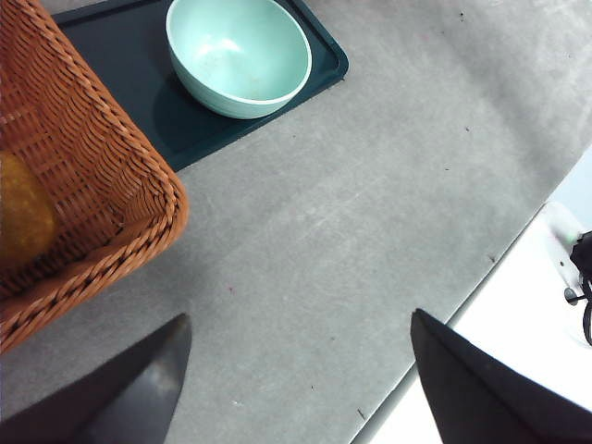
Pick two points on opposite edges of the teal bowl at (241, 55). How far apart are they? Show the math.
Physical size ≈ 11.7 cm
Opposite edges: (172, 59), (311, 59)
Apparent size = 311 - 172 = 139 px
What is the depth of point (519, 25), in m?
0.636
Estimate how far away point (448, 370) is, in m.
0.096
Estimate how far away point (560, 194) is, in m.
0.527
